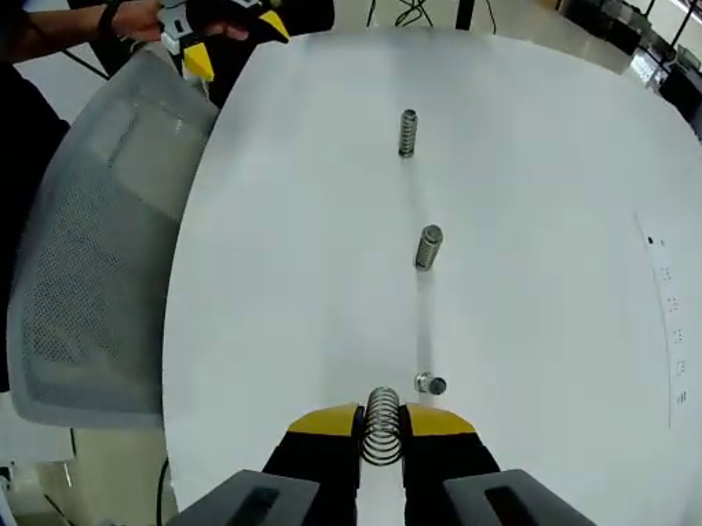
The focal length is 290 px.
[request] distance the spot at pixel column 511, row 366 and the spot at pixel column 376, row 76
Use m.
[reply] ~0.400 m
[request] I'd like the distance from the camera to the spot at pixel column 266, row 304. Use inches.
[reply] Maybe 9.7 in.
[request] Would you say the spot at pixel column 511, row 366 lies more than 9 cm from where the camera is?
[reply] Yes
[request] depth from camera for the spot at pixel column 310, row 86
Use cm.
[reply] Close to 36.2 cm.
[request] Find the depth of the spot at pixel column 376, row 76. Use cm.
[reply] The depth is 35.8 cm.
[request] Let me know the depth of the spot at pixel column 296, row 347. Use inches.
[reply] 9.1 in from the camera.
